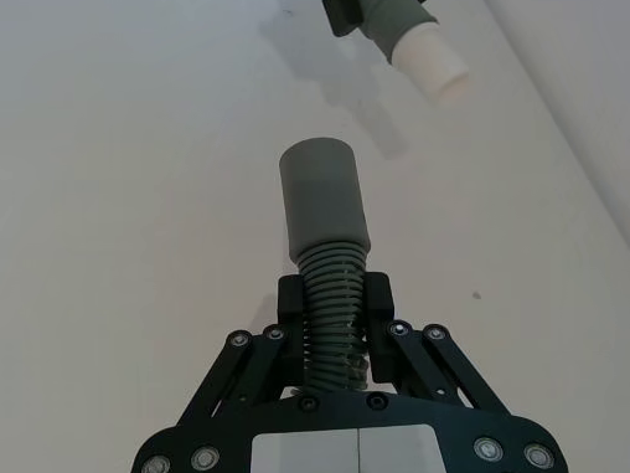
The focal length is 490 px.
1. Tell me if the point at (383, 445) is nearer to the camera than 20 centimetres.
Yes.
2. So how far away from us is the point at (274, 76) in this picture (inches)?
Estimated at 13.1 inches.
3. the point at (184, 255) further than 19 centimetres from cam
Yes.
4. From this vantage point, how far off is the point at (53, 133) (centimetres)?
Close to 28.7 centimetres.
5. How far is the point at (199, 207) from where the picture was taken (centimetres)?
Its depth is about 27.8 centimetres.
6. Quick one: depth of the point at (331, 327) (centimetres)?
Looks like 16.0 centimetres.
